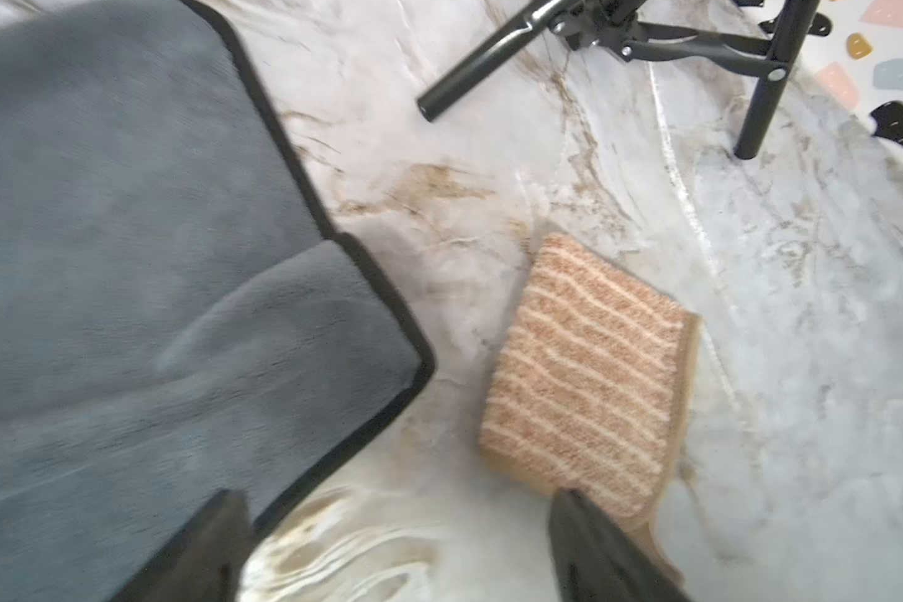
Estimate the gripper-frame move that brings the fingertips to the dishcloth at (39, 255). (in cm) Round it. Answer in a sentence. Travel 16 cm to the left, 1 cm up and 10 cm forward.
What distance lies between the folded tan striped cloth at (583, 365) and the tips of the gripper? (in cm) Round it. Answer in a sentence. That's about 17 cm.
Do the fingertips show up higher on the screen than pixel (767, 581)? Yes.
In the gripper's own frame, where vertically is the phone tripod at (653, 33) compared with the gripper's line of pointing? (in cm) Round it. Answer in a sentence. It's 10 cm up.
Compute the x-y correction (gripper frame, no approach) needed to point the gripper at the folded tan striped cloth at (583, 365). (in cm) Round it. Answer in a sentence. The in-plane displacement from the gripper axis to the folded tan striped cloth at (583, 365) amounts to 10 cm to the right and 6 cm down.
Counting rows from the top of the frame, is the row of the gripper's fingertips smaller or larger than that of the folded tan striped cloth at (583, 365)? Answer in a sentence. The row number is larger for the gripper's fingertips.
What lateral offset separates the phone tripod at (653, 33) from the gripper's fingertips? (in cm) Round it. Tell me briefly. 17 cm to the right.
